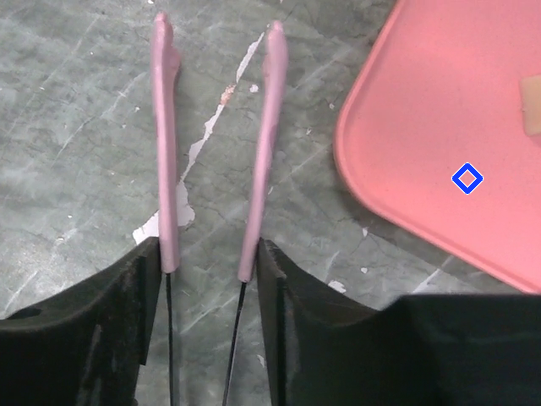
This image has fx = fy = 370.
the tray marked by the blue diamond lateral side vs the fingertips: Right
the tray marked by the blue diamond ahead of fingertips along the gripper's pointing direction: 34 mm
